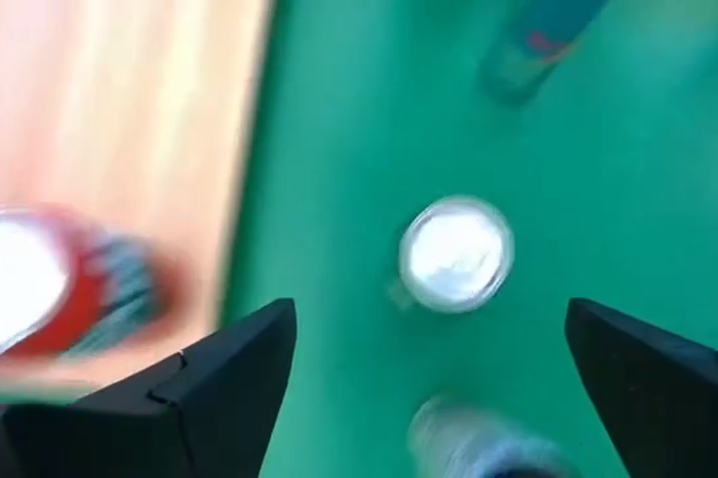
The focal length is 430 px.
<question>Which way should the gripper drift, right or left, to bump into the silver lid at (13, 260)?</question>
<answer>left</answer>
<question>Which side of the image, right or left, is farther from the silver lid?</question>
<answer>right</answer>
